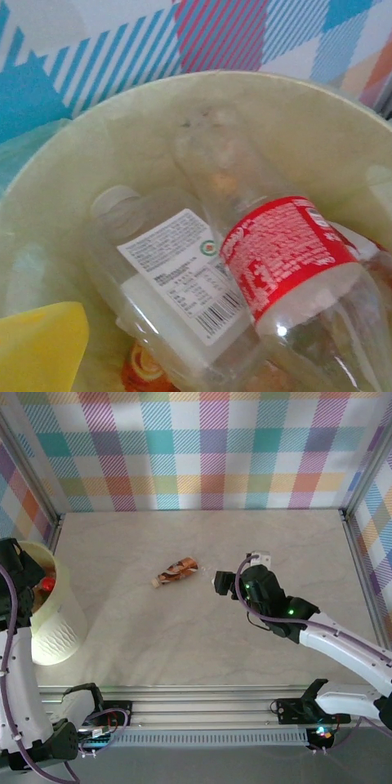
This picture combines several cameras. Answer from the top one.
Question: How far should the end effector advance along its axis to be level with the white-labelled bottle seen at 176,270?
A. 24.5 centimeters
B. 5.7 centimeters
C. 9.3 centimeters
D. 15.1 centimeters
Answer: C. 9.3 centimeters

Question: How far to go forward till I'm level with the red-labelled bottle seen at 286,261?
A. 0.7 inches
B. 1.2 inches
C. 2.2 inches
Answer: C. 2.2 inches

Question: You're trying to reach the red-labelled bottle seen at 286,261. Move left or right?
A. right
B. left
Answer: A. right

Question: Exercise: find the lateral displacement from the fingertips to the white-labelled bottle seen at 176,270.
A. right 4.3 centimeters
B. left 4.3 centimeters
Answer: B. left 4.3 centimeters

